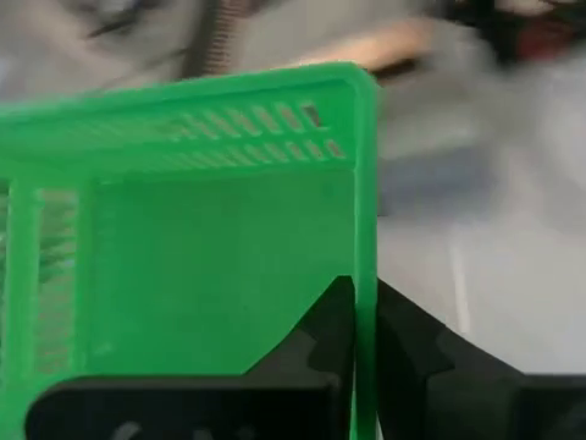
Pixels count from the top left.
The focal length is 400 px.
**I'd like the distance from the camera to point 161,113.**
The depth of point 161,113 is 0.135 m.

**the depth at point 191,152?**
The camera sees point 191,152 at a depth of 0.167 m.

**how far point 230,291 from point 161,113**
The segment joining point 230,291 and point 161,113 has a length of 0.082 m.

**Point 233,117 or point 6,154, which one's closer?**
Looking at point 6,154 and point 233,117, what sits nearer the lens is point 233,117.

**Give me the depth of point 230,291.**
The z-distance from the camera to point 230,291 is 0.180 m.

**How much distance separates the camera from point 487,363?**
From the lens, point 487,363 is about 0.059 m away.

